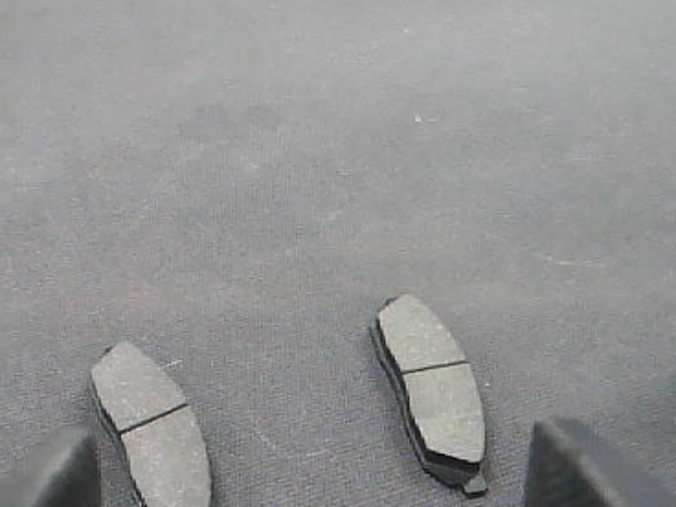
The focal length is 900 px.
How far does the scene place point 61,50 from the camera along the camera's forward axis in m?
0.656

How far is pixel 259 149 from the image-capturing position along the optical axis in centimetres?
56.9

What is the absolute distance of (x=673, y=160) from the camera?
575mm

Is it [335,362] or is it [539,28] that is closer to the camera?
[335,362]

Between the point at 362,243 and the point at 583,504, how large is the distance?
1.335ft

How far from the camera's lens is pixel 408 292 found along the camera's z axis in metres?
0.477

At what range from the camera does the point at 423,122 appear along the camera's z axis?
598 millimetres

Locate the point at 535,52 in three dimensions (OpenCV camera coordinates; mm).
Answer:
(146, -149, 676)

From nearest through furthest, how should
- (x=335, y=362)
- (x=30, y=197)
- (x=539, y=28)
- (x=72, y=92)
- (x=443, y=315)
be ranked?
(x=335, y=362) < (x=443, y=315) < (x=30, y=197) < (x=72, y=92) < (x=539, y=28)

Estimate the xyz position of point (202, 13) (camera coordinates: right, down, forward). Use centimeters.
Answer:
(-10.5, -18.7, 70.5)

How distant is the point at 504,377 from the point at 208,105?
28.5 cm

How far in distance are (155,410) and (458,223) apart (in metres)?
0.213

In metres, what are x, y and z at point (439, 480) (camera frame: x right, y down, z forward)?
(0.044, 0.097, 0.389)

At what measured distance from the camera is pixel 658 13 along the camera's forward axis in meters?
0.729

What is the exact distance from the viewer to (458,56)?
66.7cm

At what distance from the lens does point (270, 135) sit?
22.93 inches

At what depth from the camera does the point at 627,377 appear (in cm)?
44.0

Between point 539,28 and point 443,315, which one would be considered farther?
point 539,28

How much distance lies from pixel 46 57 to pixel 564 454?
612mm

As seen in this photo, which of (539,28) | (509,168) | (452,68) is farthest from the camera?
(539,28)

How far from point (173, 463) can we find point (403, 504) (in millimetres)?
98

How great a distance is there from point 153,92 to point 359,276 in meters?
0.225
